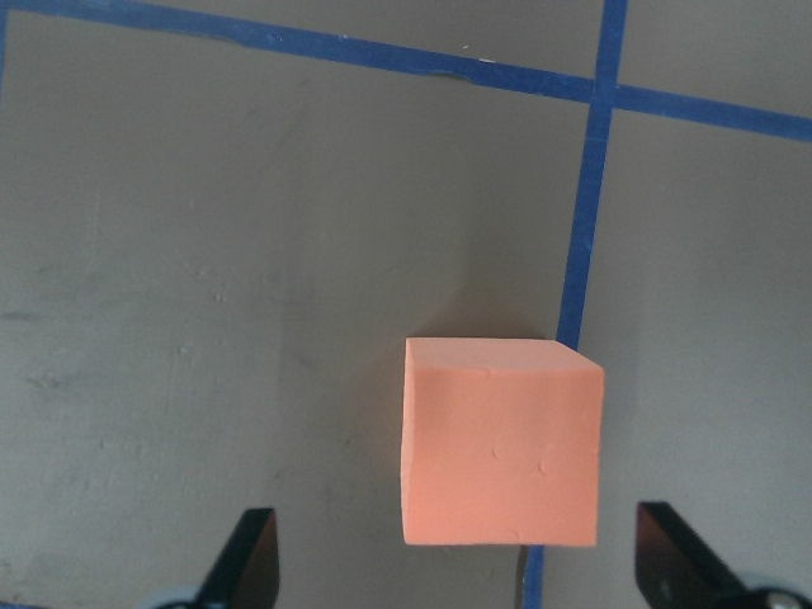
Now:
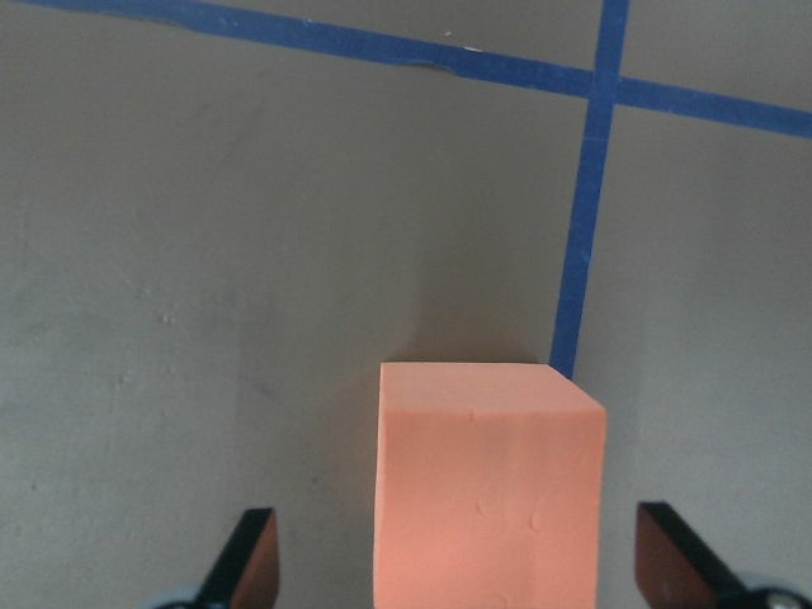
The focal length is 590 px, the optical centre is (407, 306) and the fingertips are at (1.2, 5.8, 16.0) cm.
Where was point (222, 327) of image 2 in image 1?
[267, 305]
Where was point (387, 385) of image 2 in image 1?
[414, 351]
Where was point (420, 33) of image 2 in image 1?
[441, 47]
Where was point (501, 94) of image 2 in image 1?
[512, 100]
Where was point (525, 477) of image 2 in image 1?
[535, 428]
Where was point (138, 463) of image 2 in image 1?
[193, 425]
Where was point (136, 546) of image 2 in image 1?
[190, 499]
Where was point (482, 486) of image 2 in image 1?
[497, 434]
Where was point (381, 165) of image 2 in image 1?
[406, 163]
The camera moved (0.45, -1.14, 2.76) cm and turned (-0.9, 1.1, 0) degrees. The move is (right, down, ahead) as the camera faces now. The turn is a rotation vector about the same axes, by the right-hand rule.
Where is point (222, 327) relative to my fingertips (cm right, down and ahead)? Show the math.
Same point in image 1: (267, 305)
Lens distortion: small
Without the rotation = (267, 305) rotated by (0.9, -1.1, 0) degrees = (255, 296)
Parallax in x = 255 - 222 = 33 px
Pixels from centre = 255 - 407 = -152 px
Depth = (focal length × move right - pixels from centre × move ahead) / parallax = (590 × 0.45 - (-152) × 2.76) / 33 = (265.5 - (-419.52)) / 33 = 685.02 / 33 = 20.8 cm
Right of the camera = (x - centre x) × depth / focal length = (222 - 407) × 20.8 / 590 = -6.5 cm
Down from the camera = (y - centre y) × depth / focal length = (327 - 306) × 20.8 / 590 = 0.7 cm
From the fingertips = (right, down, depth) - fingertips = (-6.5, 0.7, 20.8) - (1.2, 5.8, 16.0) = (-7.7, -5.1, 4.8) cm
If I closed now, would that point be between the fingertips? no
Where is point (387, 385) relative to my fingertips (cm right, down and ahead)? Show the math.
Same point in image 1: (414, 351)
Lens distortion: small
Without the rotation = (414, 351) rotated by (0.9, -1.1, 0) degrees = (403, 342)
Parallax in y = 342 - 385 = -43 px
Pixels from centre = 342 - 306 = 36 px
Depth = (focal length × move down - pixels from centre × move ahead) / parallax = (590 × (-1.14) - 36 × 2.76) / (-43) = (-672.6 - 99.36) / (-43) = -771.96 / (-43) = 18.0 cm
Right of the camera = (x - centre x) × depth / focal length = (387 - 407) × 18.0 / 590 = -0.6 cm
Down from the camera = (y - centre y) × depth / focal length = (385 - 306) × 18.0 / 590 = 2.4 cm
From the fingertips = (right, down, depth) - fingertips = (-0.6, 2.4, 18.0) - (1.2, 5.8, 16.0) = (-1.8, -3.4, 2.0) cm
If I closed now, would that point be between the fingertips? no
